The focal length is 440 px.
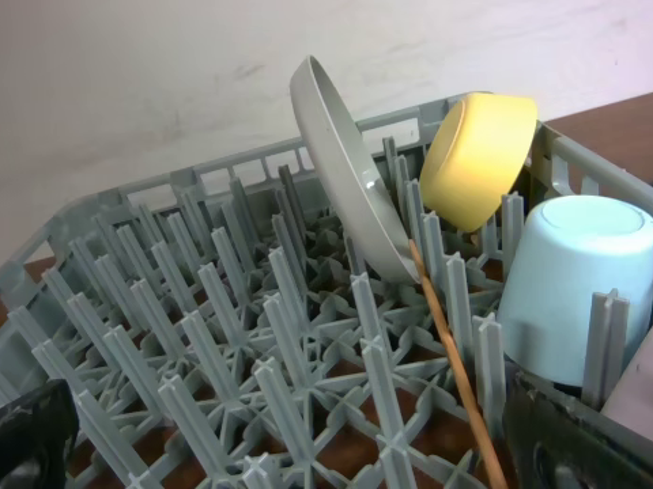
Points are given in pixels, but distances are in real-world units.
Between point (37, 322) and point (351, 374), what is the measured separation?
12.17 inches

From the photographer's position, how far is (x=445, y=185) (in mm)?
352

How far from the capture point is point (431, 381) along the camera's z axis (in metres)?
0.28

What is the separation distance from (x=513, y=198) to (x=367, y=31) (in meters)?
0.34

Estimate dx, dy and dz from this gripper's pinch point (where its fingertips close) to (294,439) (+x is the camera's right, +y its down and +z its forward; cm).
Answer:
(-1.0, 7.4, 14.7)

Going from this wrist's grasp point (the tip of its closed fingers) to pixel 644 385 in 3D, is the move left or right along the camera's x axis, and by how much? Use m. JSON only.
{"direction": "right", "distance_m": 0.134}

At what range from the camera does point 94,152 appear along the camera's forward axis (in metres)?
0.58

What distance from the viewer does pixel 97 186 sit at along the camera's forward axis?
23.81 inches

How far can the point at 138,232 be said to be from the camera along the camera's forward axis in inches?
20.59

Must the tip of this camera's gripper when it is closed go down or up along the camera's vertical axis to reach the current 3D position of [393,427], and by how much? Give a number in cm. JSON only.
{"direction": "down", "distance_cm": 6.4}

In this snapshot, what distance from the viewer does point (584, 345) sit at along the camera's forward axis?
0.23 m

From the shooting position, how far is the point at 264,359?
33.0 cm

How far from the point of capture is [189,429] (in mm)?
233

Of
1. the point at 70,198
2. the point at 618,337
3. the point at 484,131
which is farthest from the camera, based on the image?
the point at 70,198

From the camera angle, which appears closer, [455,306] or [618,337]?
[618,337]

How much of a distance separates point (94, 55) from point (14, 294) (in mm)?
314

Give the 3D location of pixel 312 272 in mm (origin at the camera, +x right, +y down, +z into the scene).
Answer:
(-15, 27, 427)

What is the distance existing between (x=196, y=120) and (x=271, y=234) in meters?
0.20

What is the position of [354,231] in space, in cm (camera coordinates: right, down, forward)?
(1.6, -0.8, 26.7)

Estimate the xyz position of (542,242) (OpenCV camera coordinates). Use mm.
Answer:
(109, -1, 232)

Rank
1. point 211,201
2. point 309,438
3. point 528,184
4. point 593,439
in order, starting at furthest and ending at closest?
1. point 211,201
2. point 528,184
3. point 309,438
4. point 593,439

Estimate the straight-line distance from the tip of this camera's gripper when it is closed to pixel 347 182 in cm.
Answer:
17.3

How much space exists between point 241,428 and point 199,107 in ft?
1.39

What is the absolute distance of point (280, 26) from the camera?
531mm

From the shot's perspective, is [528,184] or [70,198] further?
[70,198]

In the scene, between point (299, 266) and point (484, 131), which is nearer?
point (484, 131)

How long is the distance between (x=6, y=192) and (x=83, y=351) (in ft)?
1.13
